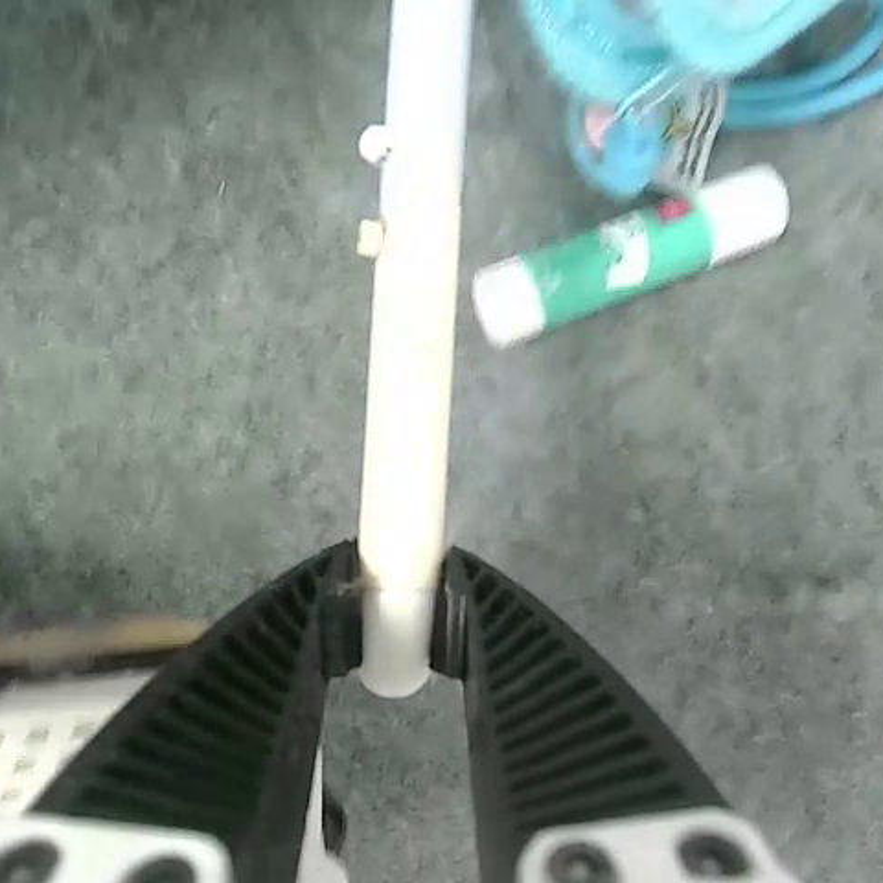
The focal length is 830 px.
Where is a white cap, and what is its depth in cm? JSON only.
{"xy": [749, 212], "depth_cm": 23.3}
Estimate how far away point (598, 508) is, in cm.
24.2
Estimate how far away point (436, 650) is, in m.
0.123
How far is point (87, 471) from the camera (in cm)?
22.1
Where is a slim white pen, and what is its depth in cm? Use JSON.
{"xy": [411, 313], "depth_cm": 12.5}
